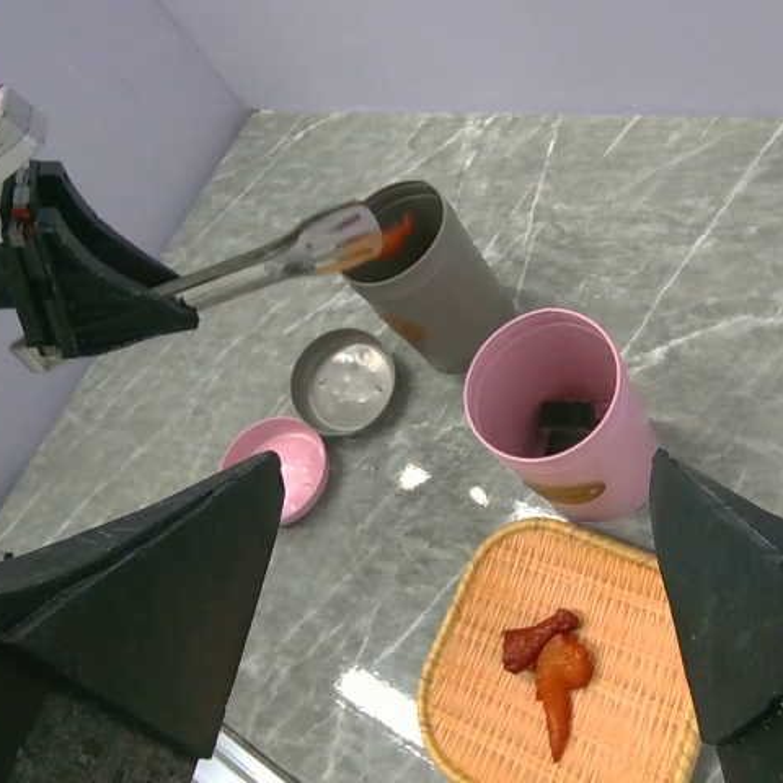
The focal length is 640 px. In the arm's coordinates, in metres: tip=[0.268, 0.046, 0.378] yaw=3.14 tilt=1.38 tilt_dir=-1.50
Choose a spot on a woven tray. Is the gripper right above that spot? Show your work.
Woven tray: pixel (633, 729)
Spot straight below the gripper: (681, 643)
Error right in the picture ≈ -0.037 m
Error up in the picture ≈ -0.054 m
Picture right, in the arm's axes = (cos(yaw), sin(yaw)) = (cos(3.14), sin(3.14)) = (-1.000, 0.002)
Picture up, in the arm's axes = (-sin(yaw), cos(yaw)) = (-0.002, -1.000)
Move = error right · picture right + error up · picture up = -0.037 · (-1.000, 0.002) + (-0.054) · (-0.002, -1.000) = (0.037, 0.054) m
New position = tip + move = (0.268, 0.046) + (0.037, 0.054) = (0.305, 0.100) m
Length of the move = √(0.037² + 0.054²) = 0.065 m
Lined up (within 0.02 m)? 0.065 ≥ 0.02, so no
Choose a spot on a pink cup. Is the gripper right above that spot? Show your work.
Pink cup: pixel (550, 354)
Spot straight below the gripper: (681, 643)
Error right in the picture ≈ -0.053 m
Error up in the picture ≈ 0.189 m
Picture right, in the arm's axes = (cos(yaw), sin(yaw)) = (cos(3.14), sin(3.14)) = (-1.000, 0.002)
Picture up, in the arm's axes = (-sin(yaw), cos(yaw)) = (-0.002, -1.000)
Move = error right · picture right + error up · picture up = -0.053 · (-1.000, 0.002) + 0.189 · (-0.002, -1.000) = (0.053, -0.189) m
New position = tip + move = (0.268, 0.046) + (0.053, -0.189) = (0.321, -0.143) m
Length of the move = √(0.053² + (-0.189)²) = 0.196 m
Lined up (within 0.02 m)? 0.196 ≥ 0.02, so no
